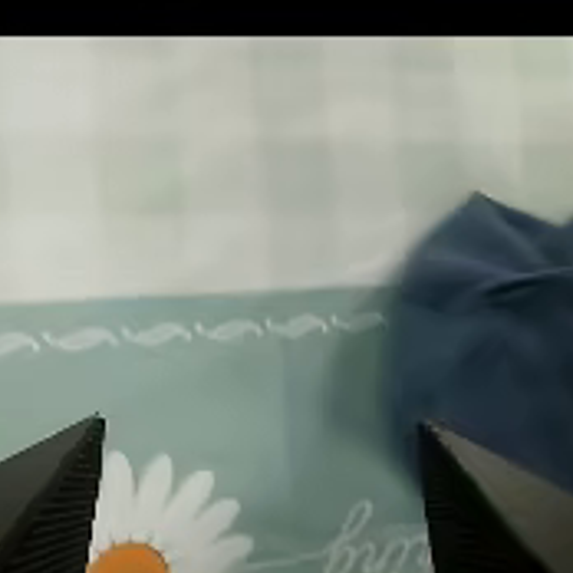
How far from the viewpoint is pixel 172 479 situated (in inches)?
14.04

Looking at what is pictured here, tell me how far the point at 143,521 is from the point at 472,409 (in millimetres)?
180

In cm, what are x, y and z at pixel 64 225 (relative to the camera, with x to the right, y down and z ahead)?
(-10.0, -2.7, 35.5)

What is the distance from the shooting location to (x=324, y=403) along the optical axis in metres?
0.388

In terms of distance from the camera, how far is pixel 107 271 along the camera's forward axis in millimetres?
358

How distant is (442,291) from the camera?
1.371 ft

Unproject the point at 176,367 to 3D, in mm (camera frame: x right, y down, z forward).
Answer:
(-51, 37, 364)

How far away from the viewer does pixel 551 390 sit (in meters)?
0.432

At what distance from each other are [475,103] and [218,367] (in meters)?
0.205

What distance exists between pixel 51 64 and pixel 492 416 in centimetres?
28.1

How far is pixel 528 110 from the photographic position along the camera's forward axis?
45.2cm

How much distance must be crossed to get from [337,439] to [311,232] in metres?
0.104

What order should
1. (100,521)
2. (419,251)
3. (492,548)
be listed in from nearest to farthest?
(492,548), (100,521), (419,251)

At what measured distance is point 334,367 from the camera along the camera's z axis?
15.43 inches

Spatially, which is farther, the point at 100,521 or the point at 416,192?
the point at 416,192

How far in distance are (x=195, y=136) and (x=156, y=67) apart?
3.7 cm

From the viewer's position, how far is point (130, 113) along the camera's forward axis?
37.1 centimetres

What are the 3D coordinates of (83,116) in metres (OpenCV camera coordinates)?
(-0.092, -0.078, 0.364)

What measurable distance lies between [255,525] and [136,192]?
165 mm

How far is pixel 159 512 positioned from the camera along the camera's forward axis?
13.89 inches

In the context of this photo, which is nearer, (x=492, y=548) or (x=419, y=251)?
(x=492, y=548)

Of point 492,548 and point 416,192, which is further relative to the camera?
point 416,192

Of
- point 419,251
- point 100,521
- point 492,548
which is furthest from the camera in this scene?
point 419,251
